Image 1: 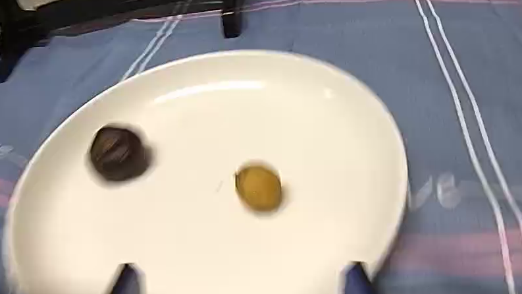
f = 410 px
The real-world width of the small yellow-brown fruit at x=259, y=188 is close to 27 mm.
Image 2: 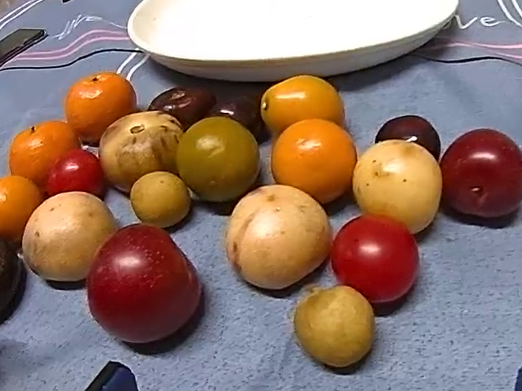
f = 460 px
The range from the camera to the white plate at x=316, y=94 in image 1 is 285 mm.
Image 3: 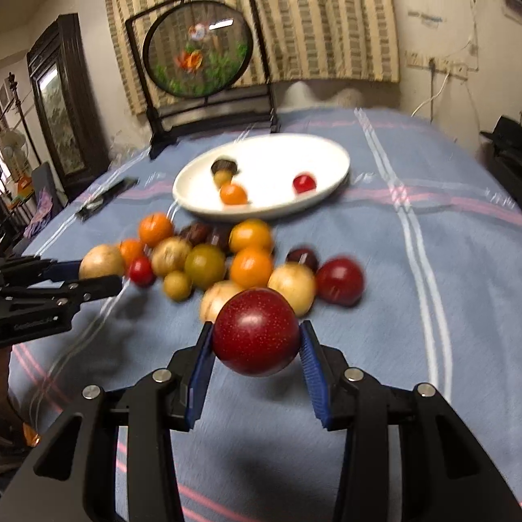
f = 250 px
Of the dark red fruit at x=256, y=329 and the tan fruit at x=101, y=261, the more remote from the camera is the tan fruit.
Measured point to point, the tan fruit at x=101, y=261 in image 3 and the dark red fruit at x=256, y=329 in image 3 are 156 mm apart.
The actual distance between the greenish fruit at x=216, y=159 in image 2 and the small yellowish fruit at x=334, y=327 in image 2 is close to 91 mm.
